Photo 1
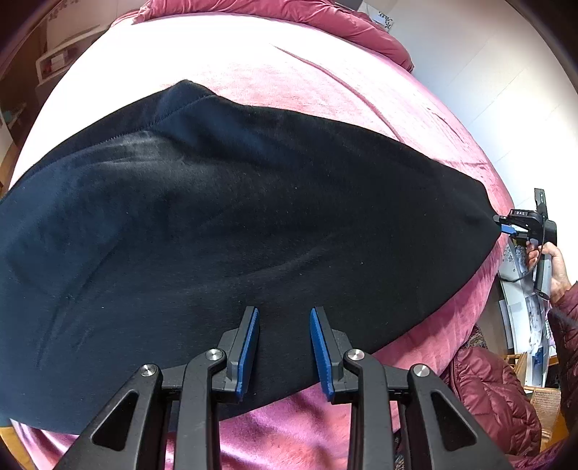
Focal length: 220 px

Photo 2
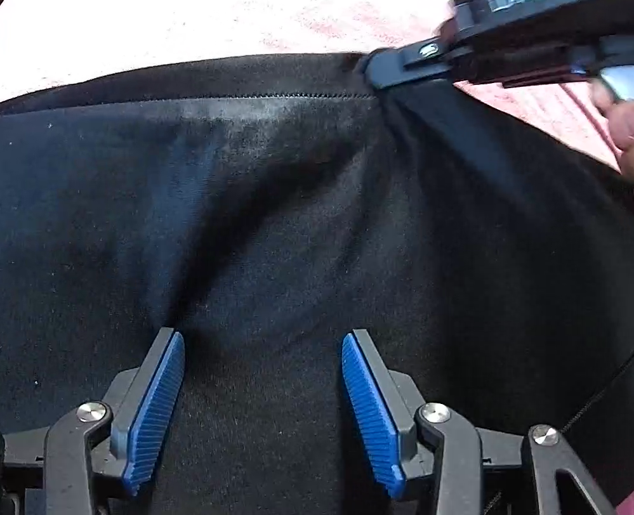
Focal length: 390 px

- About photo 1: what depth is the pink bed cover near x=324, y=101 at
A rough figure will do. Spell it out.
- Two hundred fifty-two millimetres
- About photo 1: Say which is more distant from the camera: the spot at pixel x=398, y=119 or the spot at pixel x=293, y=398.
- The spot at pixel x=398, y=119
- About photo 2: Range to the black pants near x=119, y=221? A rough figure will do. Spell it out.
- One hundred thirty-seven millimetres
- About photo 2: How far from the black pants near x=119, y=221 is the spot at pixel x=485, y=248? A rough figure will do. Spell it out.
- One hundred sixty-nine millimetres
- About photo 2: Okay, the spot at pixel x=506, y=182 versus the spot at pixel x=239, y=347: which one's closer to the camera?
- The spot at pixel x=239, y=347
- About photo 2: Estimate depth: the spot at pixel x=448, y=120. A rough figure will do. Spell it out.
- Two hundred twenty-two millimetres
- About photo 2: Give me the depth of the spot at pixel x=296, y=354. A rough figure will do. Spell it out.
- One hundred thirty-nine millimetres
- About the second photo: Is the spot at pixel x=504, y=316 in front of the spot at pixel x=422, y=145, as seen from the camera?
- Yep
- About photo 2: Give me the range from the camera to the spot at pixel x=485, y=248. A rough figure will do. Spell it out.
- One hundred eighty-five millimetres
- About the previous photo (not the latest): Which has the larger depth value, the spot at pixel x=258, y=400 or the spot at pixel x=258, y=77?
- The spot at pixel x=258, y=77
